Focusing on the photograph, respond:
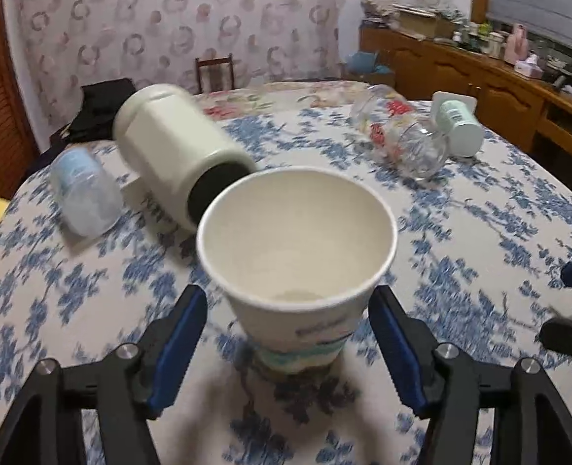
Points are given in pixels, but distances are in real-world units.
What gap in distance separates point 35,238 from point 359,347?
29.3 centimetres

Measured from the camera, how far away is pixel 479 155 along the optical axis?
30.9cm

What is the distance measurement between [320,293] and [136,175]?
0.796 feet

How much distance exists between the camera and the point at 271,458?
0.112 meters

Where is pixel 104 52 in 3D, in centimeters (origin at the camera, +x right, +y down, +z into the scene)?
(-116.8, -111.8, 141.5)

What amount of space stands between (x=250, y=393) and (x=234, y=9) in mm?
2064

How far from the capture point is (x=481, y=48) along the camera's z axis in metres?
1.267

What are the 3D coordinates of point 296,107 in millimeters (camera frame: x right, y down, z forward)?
(40, -477, 1093)

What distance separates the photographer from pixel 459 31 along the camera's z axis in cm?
127.4

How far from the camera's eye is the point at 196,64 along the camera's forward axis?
1.694m

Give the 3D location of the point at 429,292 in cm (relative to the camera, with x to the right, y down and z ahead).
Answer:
(9.2, 4.0, 17.8)

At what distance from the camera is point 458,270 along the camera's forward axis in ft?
0.617

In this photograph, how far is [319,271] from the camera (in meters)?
0.142

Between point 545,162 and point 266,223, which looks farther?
point 545,162

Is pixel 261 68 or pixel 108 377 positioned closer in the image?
pixel 108 377

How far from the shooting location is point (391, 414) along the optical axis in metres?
0.125

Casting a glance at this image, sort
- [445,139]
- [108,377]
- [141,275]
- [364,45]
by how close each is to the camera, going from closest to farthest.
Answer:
[108,377], [141,275], [445,139], [364,45]

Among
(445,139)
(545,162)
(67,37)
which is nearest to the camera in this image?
(445,139)

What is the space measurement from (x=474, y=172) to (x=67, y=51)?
2.189 meters

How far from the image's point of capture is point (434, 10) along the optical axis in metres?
1.217

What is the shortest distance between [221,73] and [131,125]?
1.874 m

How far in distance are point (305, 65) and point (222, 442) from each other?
221.5 centimetres
